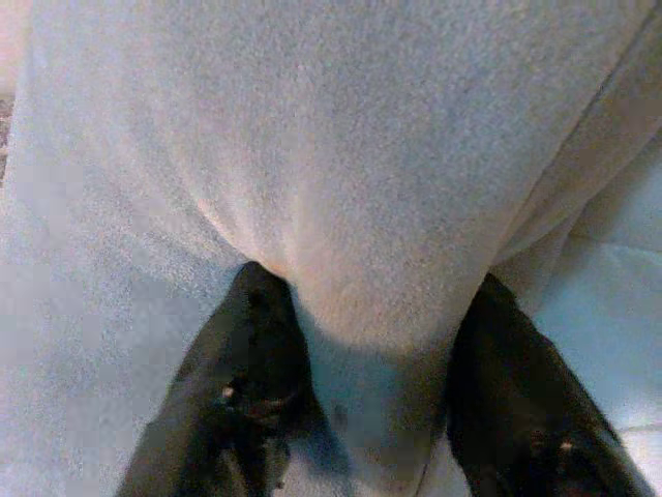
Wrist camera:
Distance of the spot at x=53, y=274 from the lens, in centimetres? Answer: Approximately 10.9 cm.
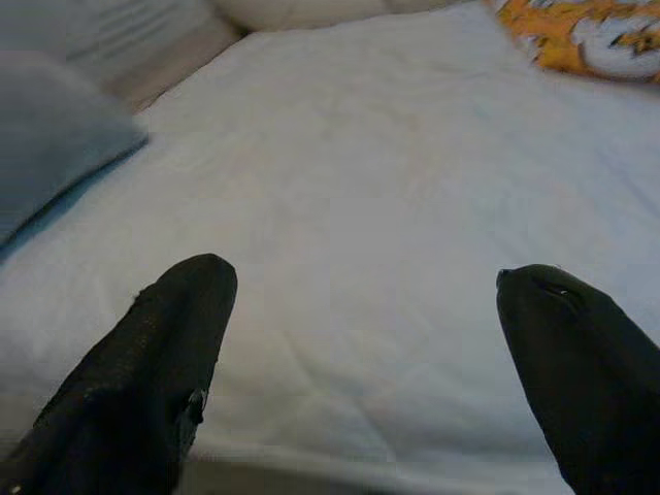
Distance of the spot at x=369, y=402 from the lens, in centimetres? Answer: Approximately 30.8 cm.
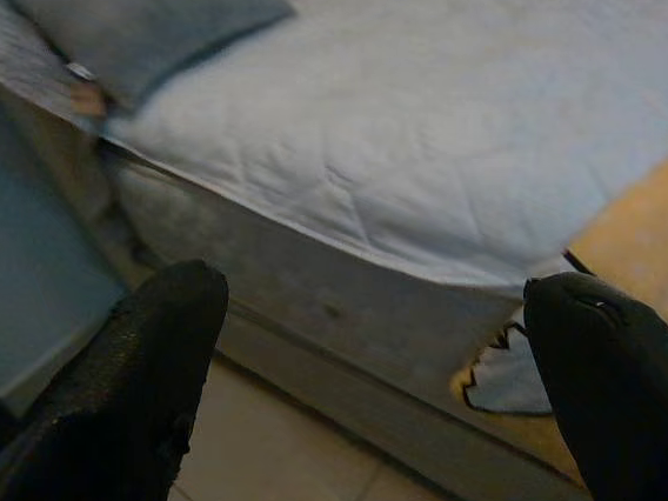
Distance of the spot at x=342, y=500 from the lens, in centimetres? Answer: Approximately 80.3 cm.
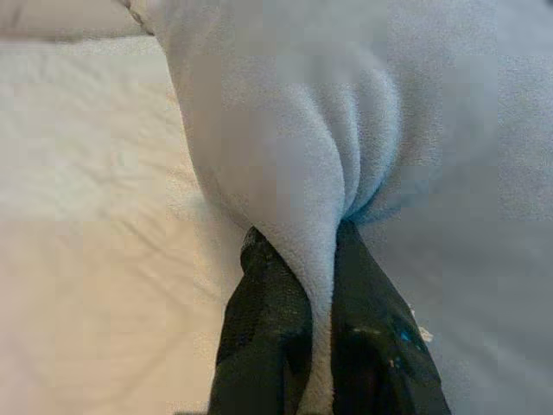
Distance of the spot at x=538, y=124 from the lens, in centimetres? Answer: Approximately 9.3 cm.
